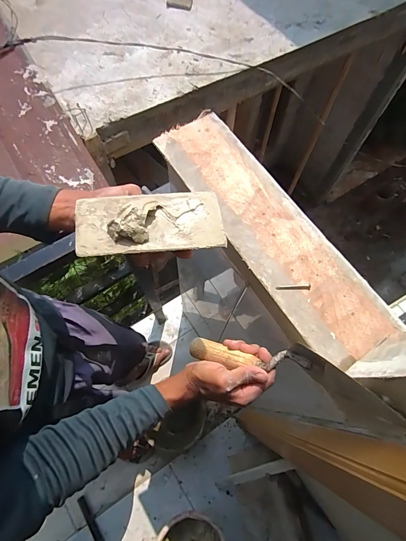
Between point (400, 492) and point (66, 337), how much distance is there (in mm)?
500

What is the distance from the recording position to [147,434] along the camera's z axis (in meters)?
1.207

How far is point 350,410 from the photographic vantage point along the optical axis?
0.417 metres

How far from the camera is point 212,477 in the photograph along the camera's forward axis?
4.075 ft

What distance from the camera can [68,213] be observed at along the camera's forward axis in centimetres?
42.6

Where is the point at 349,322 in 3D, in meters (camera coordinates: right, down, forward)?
(0.204, 0.073, 0.441)

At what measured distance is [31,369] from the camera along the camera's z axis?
1.326ft

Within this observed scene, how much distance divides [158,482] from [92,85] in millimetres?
2062

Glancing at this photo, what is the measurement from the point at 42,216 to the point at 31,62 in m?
1.730

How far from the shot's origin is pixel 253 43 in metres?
2.027

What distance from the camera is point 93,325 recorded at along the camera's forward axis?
737mm

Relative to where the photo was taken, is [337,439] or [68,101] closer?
[337,439]

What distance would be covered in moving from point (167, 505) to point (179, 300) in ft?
2.632

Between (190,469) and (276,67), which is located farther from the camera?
(276,67)

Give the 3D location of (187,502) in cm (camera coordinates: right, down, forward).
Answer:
(-5.9, 88.6, 120.8)

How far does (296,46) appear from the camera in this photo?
2.012 meters

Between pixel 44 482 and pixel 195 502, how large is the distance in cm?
107.8

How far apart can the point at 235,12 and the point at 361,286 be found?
2443mm

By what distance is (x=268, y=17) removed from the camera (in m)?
2.137

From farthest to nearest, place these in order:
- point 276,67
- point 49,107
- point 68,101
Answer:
point 276,67 → point 68,101 → point 49,107

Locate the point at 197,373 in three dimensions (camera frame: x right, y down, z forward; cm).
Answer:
(-0.7, 13.9, 42.8)

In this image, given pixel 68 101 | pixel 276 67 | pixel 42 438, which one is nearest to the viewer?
pixel 42 438

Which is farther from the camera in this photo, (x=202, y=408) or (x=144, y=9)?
(x=144, y=9)
